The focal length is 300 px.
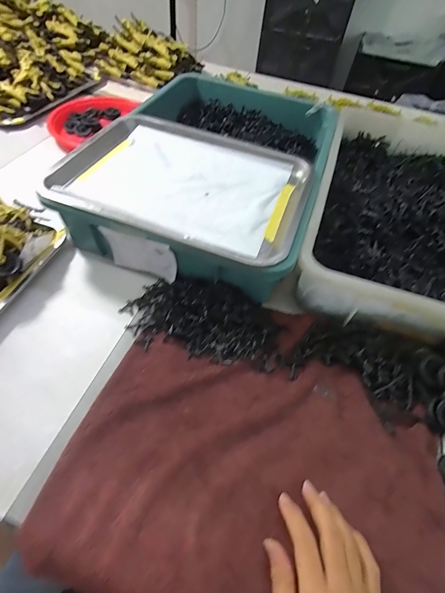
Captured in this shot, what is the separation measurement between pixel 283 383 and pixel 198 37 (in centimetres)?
218.6

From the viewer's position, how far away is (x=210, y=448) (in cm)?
31.7

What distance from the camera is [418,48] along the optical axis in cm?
148.6

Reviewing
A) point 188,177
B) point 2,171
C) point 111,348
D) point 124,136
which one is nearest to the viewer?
point 111,348

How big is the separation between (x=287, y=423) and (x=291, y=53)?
1927 mm

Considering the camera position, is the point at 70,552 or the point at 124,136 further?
the point at 124,136

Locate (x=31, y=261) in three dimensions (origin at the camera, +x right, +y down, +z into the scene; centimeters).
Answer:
(-26.8, -4.8, 42.3)

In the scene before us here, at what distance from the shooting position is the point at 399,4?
1.689 meters

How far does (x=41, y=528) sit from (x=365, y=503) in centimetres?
30.5

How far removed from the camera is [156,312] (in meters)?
0.411

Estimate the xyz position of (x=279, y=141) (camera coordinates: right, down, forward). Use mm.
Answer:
(123, -337, 653)

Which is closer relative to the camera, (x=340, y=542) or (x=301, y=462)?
(x=340, y=542)

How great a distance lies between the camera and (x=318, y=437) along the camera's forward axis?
1.087 feet

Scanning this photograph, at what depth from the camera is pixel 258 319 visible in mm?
396

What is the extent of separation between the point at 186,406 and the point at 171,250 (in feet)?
0.620

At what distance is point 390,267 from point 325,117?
412 millimetres

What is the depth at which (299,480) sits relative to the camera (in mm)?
306

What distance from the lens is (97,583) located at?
10.10 inches

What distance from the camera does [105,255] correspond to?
0.457 meters

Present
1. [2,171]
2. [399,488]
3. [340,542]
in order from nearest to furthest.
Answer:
1. [340,542]
2. [399,488]
3. [2,171]

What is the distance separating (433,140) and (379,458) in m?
0.659

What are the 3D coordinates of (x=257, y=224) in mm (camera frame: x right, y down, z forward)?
(47, -99, 414)

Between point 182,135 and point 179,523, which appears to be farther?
point 182,135
